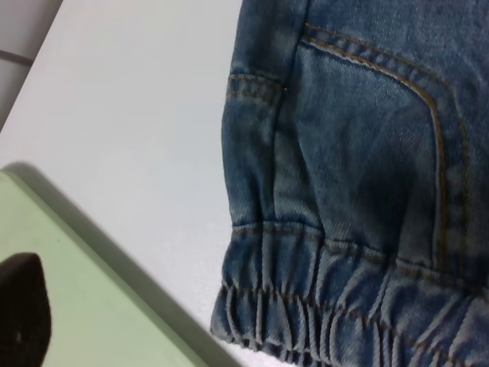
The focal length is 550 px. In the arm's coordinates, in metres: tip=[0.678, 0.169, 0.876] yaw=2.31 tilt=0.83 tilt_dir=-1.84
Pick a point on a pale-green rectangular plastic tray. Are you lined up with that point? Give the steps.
Pale-green rectangular plastic tray: pixel (104, 325)
Going straight down, the gripper lands at: (358, 290)
Gap right in the image ≈ -0.130 m
Gap up in the image ≈ -0.013 m
Image right, in the arm's axes = (cos(yaw), sin(yaw)) = (cos(2.31), sin(2.31)) = (-0.674, 0.739)
Image up, in the arm's axes = (-sin(yaw), cos(yaw)) = (-0.739, -0.674)
Move = gap right × image right + gap up × image up = -0.130 × (-0.674, 0.739) + (-0.013) × (-0.739, -0.674) = (0.097, -0.087) m
Target = tip + move = (0.678, 0.169) + (0.097, -0.087) = (0.775, 0.082) m
Length of the move = √(0.097² + (-0.087)²) = 0.130 m
Lined up (within 0.02 m)? 0.130 ≥ 0.02, so no
